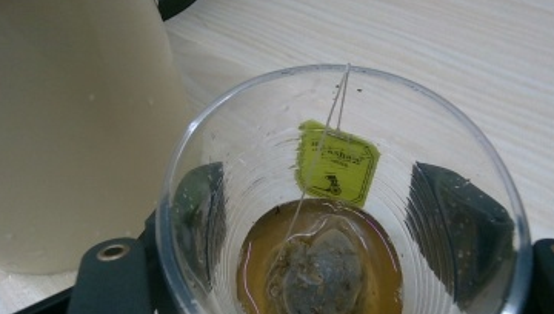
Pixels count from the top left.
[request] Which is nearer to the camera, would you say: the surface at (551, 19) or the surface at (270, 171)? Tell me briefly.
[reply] The surface at (270, 171), it seems.
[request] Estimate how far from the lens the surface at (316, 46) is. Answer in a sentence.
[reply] Its depth is about 26.3 centimetres.
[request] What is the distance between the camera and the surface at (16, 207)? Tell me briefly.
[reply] Approximately 11.8 centimetres.
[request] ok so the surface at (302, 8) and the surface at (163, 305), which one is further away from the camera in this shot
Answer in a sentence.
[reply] The surface at (302, 8) is more distant.
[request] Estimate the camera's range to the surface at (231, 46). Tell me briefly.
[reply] Roughly 26.7 centimetres from the viewpoint.
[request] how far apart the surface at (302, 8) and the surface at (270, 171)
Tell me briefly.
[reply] approx 21.6 centimetres
